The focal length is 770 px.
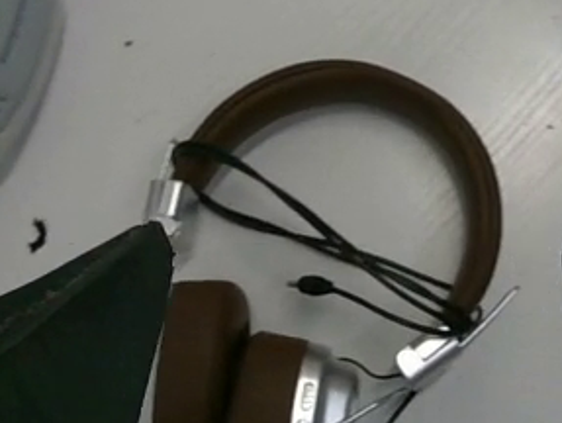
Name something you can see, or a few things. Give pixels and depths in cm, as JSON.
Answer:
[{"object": "brown-and-silver headphones", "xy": [333, 286], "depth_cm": 35.9}]

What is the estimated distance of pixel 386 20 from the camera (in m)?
0.374

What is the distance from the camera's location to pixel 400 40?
0.371 meters

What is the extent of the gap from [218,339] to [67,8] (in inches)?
8.00

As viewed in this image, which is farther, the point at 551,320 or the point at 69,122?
the point at 69,122

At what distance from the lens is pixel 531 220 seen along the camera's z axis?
0.348 meters

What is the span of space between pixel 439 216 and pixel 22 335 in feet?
0.908

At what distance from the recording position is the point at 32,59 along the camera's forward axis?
37.4 cm

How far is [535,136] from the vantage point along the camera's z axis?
35.3cm

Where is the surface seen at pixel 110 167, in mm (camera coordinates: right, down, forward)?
(-82, -22, 391)

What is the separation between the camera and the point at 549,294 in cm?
34.3

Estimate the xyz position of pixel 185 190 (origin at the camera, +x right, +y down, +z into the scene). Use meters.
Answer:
(-0.041, -0.009, 0.343)

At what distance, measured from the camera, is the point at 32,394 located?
0.338ft

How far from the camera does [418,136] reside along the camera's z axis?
362mm

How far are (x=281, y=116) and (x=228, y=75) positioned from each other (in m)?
0.039

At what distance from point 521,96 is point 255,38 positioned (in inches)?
5.34

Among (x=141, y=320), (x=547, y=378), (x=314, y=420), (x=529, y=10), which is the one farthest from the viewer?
(x=529, y=10)
